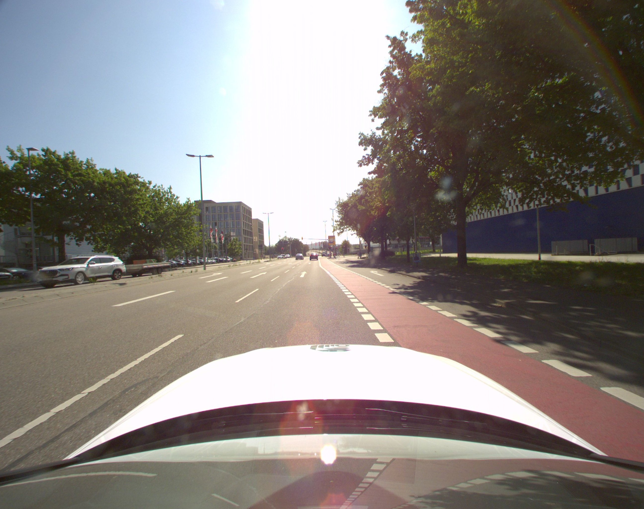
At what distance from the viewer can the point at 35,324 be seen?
5.47 meters

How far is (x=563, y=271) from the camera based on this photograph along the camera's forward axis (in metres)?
12.0

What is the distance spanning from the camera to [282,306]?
22.7 ft

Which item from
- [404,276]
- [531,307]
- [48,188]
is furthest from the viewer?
[48,188]

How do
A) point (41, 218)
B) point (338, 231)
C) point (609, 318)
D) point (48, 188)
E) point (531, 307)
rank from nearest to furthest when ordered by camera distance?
point (609, 318) → point (531, 307) → point (48, 188) → point (41, 218) → point (338, 231)

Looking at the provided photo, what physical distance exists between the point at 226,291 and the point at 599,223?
29.1 m

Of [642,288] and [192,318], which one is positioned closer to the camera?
[192,318]

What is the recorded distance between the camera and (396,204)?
15.2 m

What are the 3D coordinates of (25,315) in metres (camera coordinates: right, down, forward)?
(-7.88, 1.61, 6.30)

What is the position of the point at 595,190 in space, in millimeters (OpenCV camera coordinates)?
(22603, -5180, 20243)

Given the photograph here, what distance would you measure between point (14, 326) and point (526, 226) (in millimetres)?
36997

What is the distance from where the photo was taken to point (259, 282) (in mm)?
13397

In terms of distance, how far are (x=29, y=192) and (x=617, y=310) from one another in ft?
105

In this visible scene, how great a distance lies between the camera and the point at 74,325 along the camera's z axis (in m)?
5.30

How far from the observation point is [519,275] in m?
11.6

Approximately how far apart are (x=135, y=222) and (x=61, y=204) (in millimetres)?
9901

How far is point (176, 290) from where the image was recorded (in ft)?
34.7

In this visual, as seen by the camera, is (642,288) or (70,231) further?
(70,231)

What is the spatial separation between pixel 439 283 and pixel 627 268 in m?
8.09

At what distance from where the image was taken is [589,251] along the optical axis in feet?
68.9

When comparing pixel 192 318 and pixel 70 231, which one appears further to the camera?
pixel 70 231

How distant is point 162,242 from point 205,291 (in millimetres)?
29047

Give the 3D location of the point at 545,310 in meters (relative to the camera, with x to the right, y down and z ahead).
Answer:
(5.07, 1.32, 5.57)
